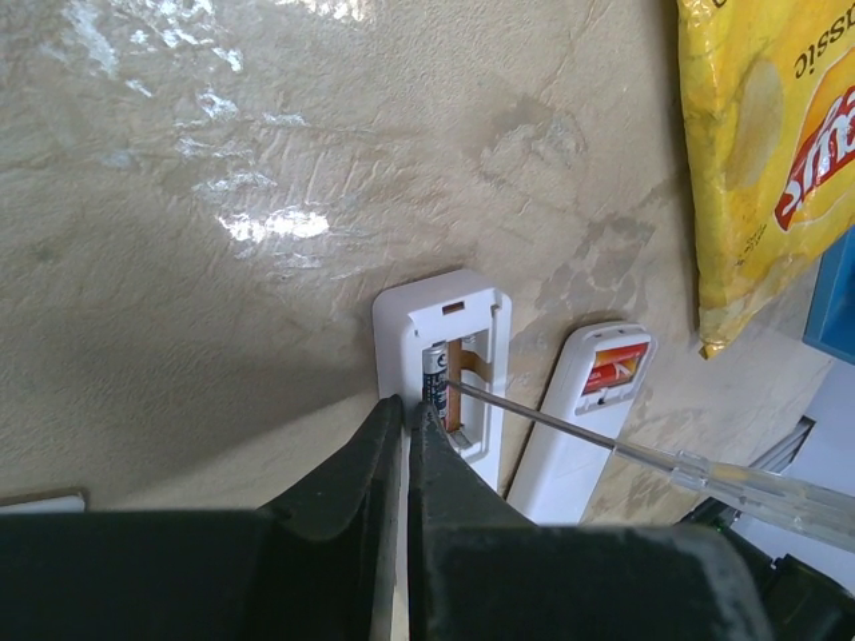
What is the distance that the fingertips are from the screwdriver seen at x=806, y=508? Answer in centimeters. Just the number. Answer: 9.9
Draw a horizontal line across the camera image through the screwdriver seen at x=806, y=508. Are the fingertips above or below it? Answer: above
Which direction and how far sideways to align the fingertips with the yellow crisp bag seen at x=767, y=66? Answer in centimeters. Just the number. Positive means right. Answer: +13.1
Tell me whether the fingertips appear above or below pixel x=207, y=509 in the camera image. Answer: above
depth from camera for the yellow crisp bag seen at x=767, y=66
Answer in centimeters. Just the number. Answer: 19.0
